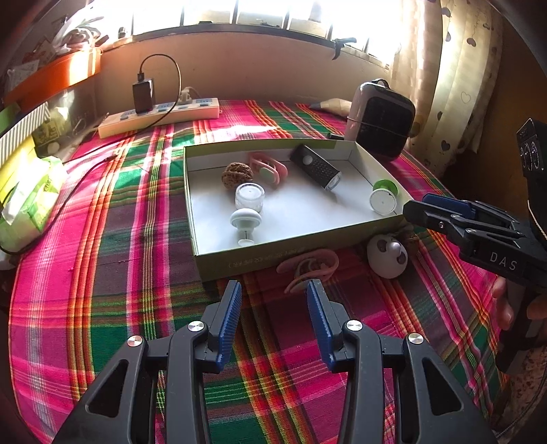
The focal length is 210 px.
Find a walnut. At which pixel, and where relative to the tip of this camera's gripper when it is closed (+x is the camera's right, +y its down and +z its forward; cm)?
(236, 174), offset (-3.5, -9.0, 6.6)

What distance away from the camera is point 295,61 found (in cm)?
44.8

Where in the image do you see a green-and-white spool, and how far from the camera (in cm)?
[384,196], 21.5 cm

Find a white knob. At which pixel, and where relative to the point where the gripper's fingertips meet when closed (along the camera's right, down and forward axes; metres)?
(245,219), offset (-0.022, -0.045, 0.035)

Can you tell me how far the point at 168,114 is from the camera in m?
0.310

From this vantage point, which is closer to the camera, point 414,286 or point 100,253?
point 100,253

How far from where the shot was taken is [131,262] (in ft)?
0.483

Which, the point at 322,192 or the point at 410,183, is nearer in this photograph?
the point at 322,192

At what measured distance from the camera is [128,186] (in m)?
0.201

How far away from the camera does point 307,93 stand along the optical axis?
533 millimetres

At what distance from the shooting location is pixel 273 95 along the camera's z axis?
1.700 ft

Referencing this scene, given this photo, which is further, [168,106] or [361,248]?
[168,106]

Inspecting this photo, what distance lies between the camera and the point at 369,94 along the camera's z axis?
0.818 ft

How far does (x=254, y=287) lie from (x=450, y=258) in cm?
25.7

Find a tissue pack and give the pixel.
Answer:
[31,201]

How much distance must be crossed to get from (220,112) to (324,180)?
11.60 inches

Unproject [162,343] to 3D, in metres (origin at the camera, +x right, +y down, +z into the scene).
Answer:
(-0.046, 0.046, 0.069)

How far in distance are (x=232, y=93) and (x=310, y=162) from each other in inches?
16.37

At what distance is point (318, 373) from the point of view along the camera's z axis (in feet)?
0.386

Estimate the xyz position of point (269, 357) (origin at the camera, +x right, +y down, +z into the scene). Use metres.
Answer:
(-0.002, 0.083, 0.122)

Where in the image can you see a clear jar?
(249, 197)

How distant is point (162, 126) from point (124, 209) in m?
0.224

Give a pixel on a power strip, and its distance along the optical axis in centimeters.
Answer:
(158,112), 30.5 centimeters
